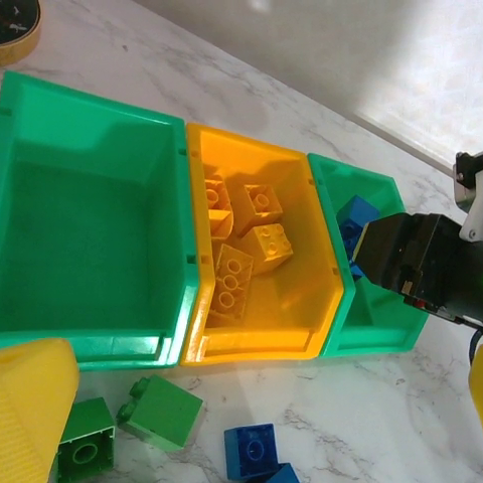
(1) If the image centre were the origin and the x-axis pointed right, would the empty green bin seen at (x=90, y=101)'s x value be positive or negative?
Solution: negative
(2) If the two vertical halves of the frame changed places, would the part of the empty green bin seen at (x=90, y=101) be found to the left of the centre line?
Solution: no
